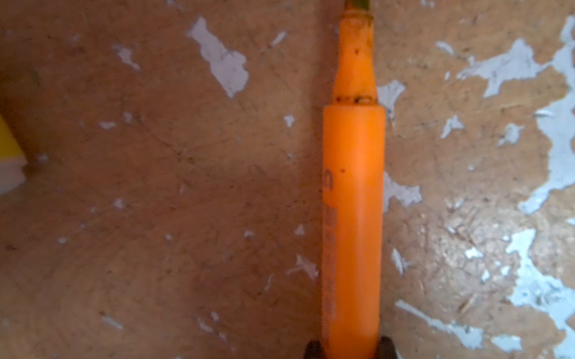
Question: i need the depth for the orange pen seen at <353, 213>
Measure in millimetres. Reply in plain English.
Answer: The estimated depth of the orange pen seen at <353, 213> from the camera is 75mm.

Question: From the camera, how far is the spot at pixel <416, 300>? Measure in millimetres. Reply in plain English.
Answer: The distance from the camera to the spot at pixel <416, 300> is 94mm.

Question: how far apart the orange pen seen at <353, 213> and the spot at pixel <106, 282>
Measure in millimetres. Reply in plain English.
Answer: The distance separating the orange pen seen at <353, 213> and the spot at pixel <106, 282> is roughly 79mm.

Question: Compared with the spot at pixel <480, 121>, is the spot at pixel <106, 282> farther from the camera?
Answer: Yep.

